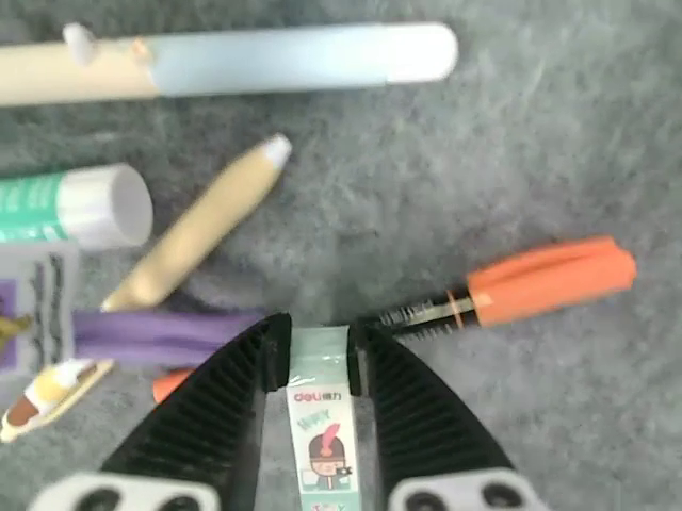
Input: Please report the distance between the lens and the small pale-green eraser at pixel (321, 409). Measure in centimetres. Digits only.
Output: 12.8
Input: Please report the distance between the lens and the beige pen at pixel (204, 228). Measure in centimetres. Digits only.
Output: 12.5
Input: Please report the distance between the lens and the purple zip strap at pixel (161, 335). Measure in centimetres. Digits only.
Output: 12.9
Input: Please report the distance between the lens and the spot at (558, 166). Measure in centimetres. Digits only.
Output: 12.3
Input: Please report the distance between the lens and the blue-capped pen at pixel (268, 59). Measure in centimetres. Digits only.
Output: 10.7
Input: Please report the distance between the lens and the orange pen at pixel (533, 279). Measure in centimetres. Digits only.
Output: 12.8
